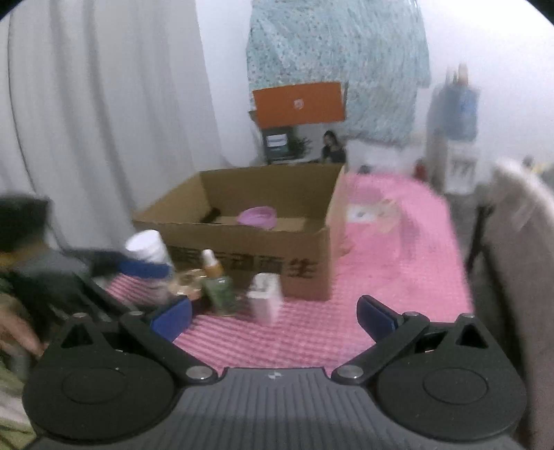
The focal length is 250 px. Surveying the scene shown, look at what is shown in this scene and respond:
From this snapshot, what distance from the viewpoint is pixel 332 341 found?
0.259m

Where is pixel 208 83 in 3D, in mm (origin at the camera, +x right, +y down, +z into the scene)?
(-389, -883, 1285)

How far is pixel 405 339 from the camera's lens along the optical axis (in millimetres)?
66

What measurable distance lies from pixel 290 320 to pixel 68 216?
45.23 inches

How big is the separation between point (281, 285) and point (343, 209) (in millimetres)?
170

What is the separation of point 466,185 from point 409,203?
140.2cm

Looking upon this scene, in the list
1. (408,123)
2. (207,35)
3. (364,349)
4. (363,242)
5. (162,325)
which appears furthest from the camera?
(408,123)

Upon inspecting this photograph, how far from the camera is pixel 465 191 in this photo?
1.400 m

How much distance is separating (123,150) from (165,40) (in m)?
0.753

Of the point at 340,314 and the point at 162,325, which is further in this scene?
the point at 340,314

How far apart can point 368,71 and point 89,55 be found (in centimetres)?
166.8

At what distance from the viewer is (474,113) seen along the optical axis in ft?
3.649

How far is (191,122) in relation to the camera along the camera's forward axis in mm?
1449

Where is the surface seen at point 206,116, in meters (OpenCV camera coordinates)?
(-0.416, -0.720, 1.406)

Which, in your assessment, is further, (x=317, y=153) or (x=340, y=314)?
(x=317, y=153)

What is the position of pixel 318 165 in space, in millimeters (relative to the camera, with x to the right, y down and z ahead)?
(72, -117, 420)

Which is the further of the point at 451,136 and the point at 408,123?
the point at 408,123

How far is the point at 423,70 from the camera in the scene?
1254 mm

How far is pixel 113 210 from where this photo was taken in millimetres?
1155

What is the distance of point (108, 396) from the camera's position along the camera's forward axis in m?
0.039

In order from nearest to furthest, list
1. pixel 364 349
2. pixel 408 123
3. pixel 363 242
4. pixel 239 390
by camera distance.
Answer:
pixel 239 390, pixel 364 349, pixel 363 242, pixel 408 123

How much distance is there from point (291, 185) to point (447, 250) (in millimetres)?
291

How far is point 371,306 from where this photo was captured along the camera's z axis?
10.4 centimetres
